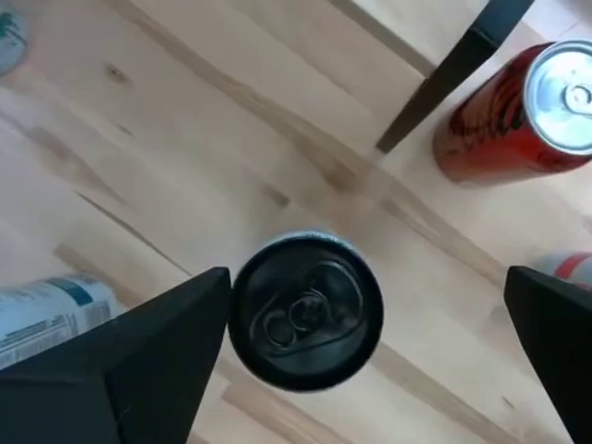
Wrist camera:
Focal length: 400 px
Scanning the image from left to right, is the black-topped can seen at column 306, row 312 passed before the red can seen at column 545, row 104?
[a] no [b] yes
[b]
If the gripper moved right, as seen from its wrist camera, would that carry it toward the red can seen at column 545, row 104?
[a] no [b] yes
[b]
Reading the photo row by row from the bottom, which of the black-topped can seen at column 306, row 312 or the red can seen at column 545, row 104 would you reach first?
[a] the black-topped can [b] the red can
[a]
